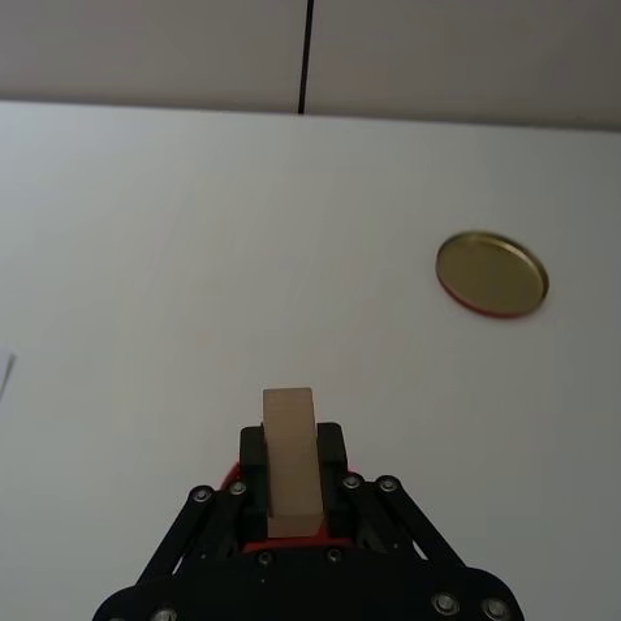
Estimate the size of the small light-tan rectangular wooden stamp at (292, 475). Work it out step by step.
True size ≈ 4.6 cm
Opposite edges: (288, 388), (296, 537)
Size in the image = √((296 − 288)² + (537 − 388)²) = 149 px
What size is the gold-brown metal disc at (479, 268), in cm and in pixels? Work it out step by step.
True size ≈ 6.3 cm
Opposite edges: (439, 248), (543, 300)
Size in the image = √((543 − 439)² + (300 − 248)²) = 116 px
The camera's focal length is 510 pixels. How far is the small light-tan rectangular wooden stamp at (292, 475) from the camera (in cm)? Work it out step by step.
Depth = focal length × true size / size in the image = 510 × 4.6 / 149 = 15.7 cm
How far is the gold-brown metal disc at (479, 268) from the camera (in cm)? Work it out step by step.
Depth = focal length × true size / size in the image = 510 × 6.3 / 116 = 27.7 cm
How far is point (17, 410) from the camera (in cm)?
23.9
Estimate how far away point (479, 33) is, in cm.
33.0
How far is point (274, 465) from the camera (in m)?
0.16
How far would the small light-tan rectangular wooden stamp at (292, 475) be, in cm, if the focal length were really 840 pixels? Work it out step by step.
Depth = focal length × true size / size in the image = 840 × 4.6 / 149 = 25.9 cm
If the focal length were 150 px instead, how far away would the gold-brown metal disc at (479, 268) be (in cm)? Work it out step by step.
Depth = focal length × true size / size in the image = 150 × 6.3 / 116 = 8.1 cm
